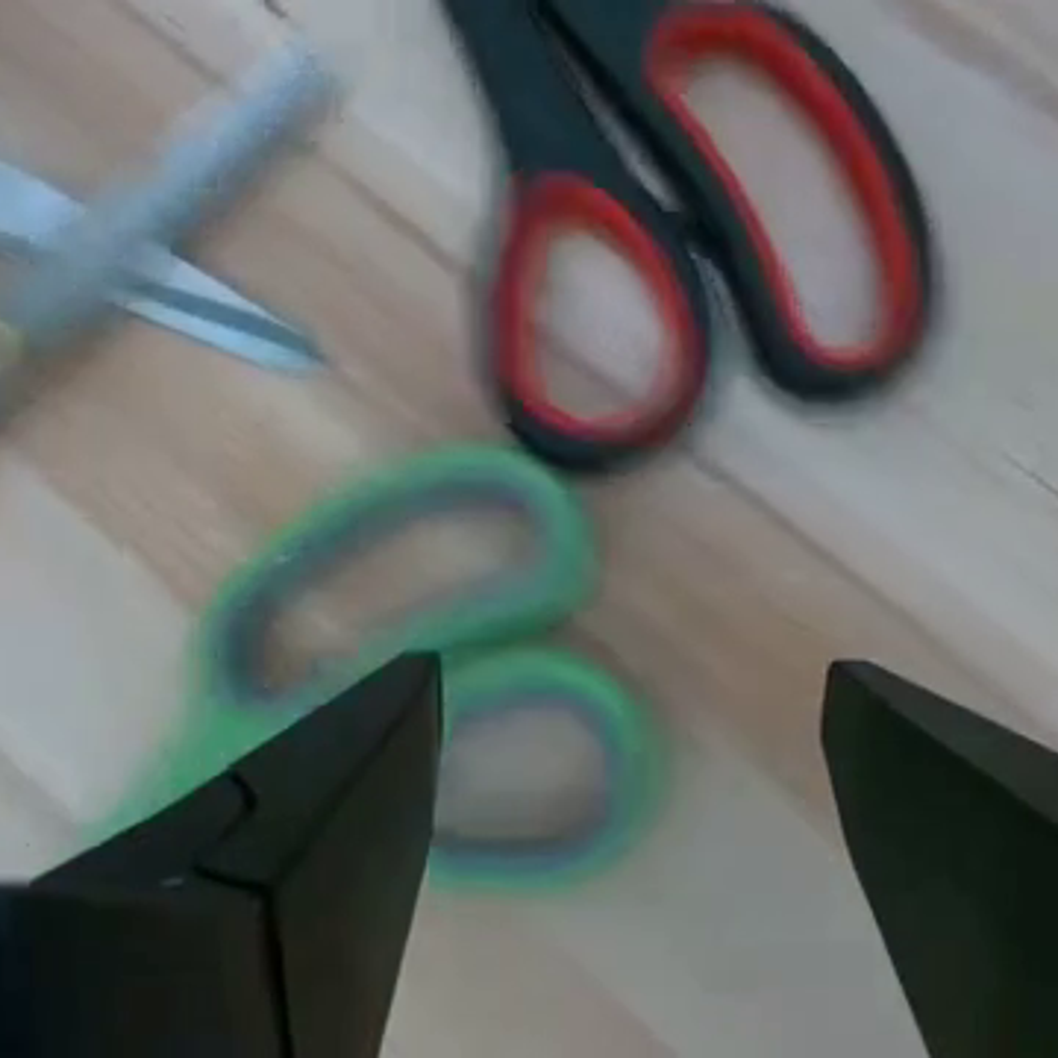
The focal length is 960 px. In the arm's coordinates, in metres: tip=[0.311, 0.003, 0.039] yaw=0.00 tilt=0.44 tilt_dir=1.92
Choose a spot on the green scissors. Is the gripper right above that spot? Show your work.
Green scissors: at (504, 677)
Going straight down, the gripper lands at: (658, 661)
Offset right in the image ~ -0.026 m
Offset up in the image ~ -0.003 m
Image right, in the arm's axes = (cos(yaw), sin(yaw)) = (cos(0.00), sin(0.00)) = (1.000, 0.000)
Image up, in the arm's axes = (-sin(yaw), cos(yaw)) = (0.000, 1.000)
Move = offset right * image right + offset up * image up = -0.026 * (1.000, 0.000) + (-0.003) * (0.000, 1.000) = (-0.026, -0.003) m
New position = tip + move = (0.311, 0.003) + (-0.026, -0.003) = (0.285, 0.000) m
Length of the move = sqrt((-0.026)**2 + (-0.003)**2) = 0.026 m
Lined up (within 0.02 m)? 0.026 >= 0.02, so no
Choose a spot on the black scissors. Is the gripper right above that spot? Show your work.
Black scissors: at (636, 42)
Going straight down, the gripper lands at: (658, 661)
Offset right in the image ~ -0.003 m
Offset up in the image ~ 0.101 m
Image right, in the arm's axes = (cos(yaw), sin(yaw)) = (cos(0.00), sin(0.00)) = (1.000, 0.000)
Image up, in the arm's axes = (-sin(yaw), cos(yaw)) = (0.000, 1.000)
Move = offset right * image right + offset up * image up = -0.003 * (1.000, 0.000) + 0.101 * (0.000, 1.000) = (-0.003, 0.101) m
New position = tip + move = (0.311, 0.003) + (-0.003, 0.101) = (0.308, 0.104) m
Length of the move = sqrt((-0.003)**2 + 0.101**2) = 0.101 m
Lined up (within 0.02 m)? 0.101 >= 0.02, so no
